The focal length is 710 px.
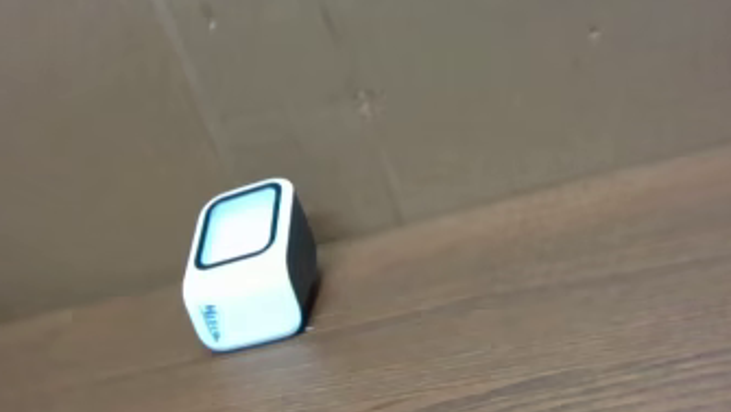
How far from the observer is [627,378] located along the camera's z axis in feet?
1.202

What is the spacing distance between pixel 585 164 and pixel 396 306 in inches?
8.28

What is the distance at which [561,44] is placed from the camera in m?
0.564

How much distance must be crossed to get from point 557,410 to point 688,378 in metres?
0.066

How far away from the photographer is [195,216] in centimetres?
70.3

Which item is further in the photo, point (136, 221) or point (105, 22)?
point (136, 221)

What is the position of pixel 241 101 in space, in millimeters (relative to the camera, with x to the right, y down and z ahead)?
(-111, -92, 639)

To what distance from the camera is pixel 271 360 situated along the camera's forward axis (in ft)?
1.677

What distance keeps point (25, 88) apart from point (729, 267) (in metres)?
0.617

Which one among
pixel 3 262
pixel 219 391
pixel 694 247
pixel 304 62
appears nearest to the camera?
pixel 694 247

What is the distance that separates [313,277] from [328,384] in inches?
5.35

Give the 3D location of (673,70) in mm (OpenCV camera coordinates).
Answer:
(234, -102, 555)

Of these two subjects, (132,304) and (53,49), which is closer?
(53,49)

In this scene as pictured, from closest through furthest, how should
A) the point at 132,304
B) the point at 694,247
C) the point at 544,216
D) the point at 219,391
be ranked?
the point at 694,247
the point at 219,391
the point at 544,216
the point at 132,304

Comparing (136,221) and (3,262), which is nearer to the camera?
(136,221)

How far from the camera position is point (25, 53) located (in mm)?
661

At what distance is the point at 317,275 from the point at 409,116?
158 millimetres

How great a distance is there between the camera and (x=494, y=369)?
16.18 inches

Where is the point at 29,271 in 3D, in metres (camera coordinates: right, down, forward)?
(-0.377, 0.074, 0.778)

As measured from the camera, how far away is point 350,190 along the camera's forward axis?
654mm

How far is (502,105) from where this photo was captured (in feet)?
1.948

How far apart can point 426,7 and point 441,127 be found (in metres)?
0.099

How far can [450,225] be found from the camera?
61.4 centimetres
